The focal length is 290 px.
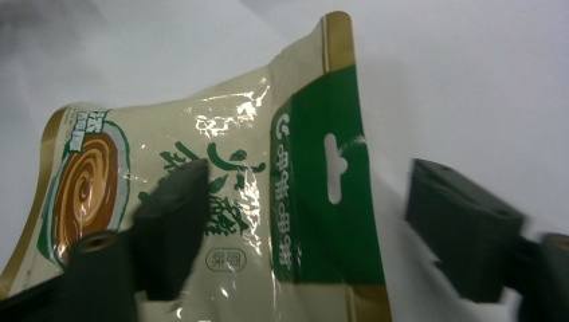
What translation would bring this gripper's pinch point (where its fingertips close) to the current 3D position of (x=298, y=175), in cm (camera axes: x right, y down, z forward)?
(-0.3, -0.1, -0.4)

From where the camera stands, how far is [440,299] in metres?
0.10

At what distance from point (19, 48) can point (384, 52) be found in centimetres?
27.0

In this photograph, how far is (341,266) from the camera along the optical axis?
0.09 m

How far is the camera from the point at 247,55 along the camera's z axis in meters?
0.17

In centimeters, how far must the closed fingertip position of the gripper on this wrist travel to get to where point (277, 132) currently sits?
2.8

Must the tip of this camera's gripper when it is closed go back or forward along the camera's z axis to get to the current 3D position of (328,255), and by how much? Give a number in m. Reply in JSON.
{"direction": "back", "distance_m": 0.020}

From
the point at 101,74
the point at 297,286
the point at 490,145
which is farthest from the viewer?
the point at 101,74

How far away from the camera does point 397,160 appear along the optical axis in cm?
12.7

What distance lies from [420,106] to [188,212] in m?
0.11

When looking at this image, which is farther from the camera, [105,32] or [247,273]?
[105,32]

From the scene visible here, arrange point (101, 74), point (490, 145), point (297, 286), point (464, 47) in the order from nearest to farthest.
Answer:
point (297, 286) → point (490, 145) → point (464, 47) → point (101, 74)

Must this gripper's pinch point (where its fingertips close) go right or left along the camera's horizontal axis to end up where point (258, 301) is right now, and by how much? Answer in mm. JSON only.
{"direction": "left", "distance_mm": 19}

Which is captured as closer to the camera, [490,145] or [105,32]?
[490,145]

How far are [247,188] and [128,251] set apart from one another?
70 mm

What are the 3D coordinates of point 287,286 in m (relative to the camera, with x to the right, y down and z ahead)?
(0.001, 0.045, 0.105)

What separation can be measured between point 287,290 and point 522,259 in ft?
0.23

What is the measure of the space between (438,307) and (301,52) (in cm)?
11.3

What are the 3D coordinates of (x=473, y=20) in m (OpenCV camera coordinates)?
(0.096, -0.071, 0.147)

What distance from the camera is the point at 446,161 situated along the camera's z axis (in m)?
0.12

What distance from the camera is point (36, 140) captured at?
0.597ft

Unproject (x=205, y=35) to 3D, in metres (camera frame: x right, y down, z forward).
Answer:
(-0.050, -0.080, 0.185)

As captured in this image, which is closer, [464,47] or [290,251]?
[290,251]

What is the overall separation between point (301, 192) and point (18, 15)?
0.984 ft

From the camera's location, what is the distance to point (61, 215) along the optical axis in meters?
0.14

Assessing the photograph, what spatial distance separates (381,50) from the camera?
0.15 meters

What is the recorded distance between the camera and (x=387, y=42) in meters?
0.15
